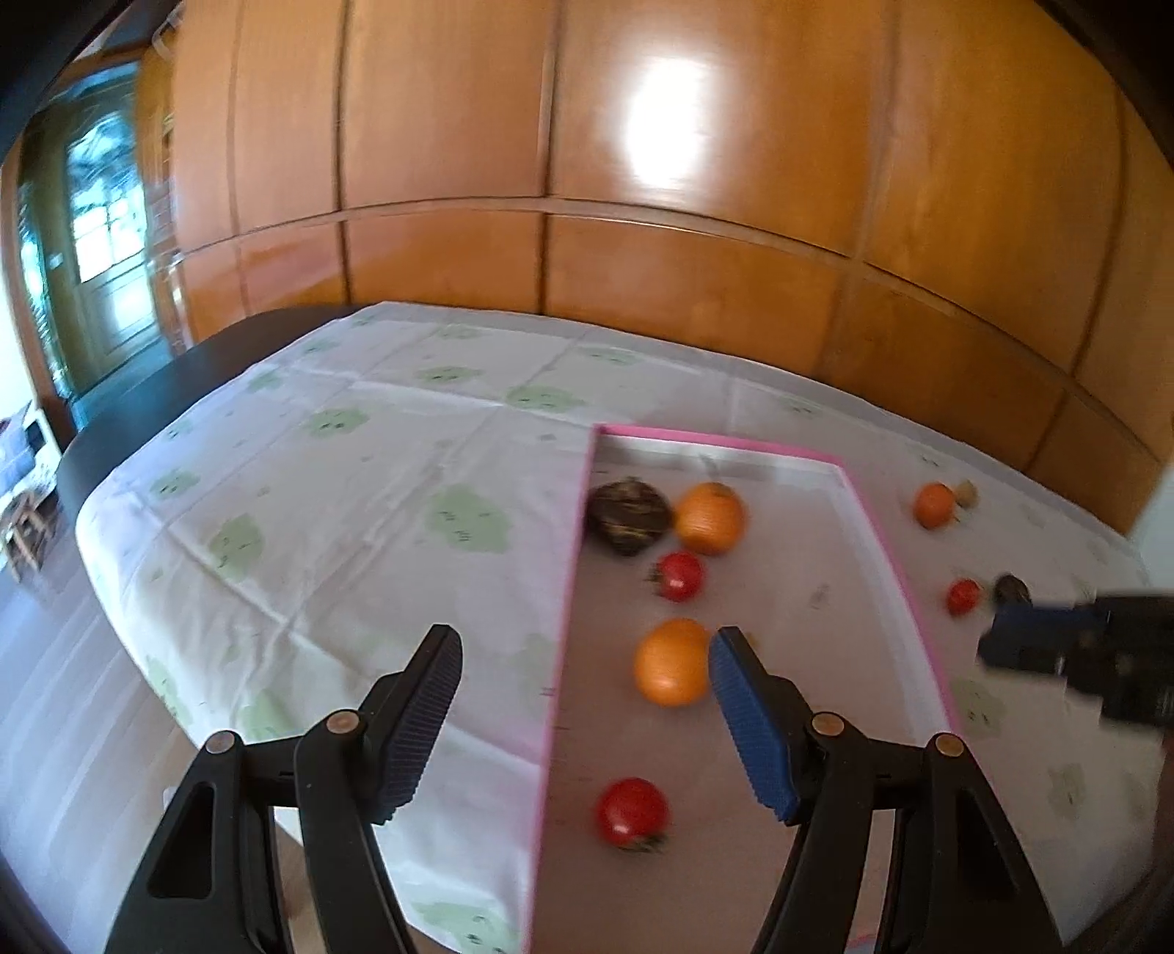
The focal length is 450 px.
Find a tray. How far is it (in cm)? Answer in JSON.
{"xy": [813, 584], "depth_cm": 23.6}
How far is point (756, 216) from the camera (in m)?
0.399
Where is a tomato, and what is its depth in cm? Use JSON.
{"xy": [629, 809], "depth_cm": 13.0}
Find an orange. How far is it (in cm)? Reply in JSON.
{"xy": [670, 667], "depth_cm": 16.6}
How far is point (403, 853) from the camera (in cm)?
12.7
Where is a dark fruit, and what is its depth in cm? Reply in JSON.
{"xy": [629, 514], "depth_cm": 23.7}
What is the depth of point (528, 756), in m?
0.162
